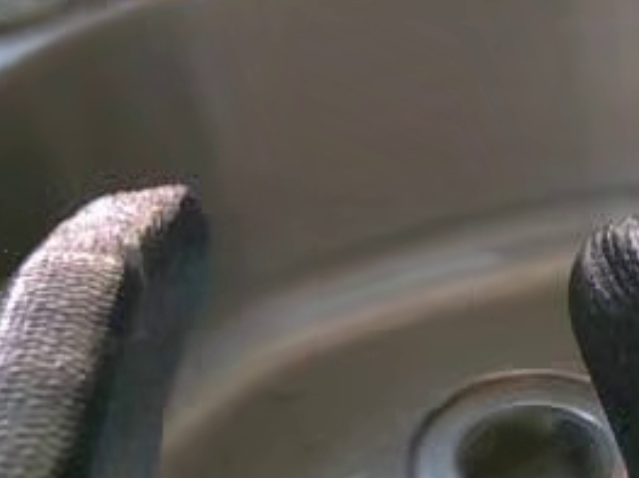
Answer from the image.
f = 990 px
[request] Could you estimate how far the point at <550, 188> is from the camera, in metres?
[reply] 0.55 m
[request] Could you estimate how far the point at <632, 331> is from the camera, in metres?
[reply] 0.09 m
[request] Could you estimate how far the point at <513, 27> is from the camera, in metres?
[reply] 0.51 m
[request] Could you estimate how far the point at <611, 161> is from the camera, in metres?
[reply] 0.54 m
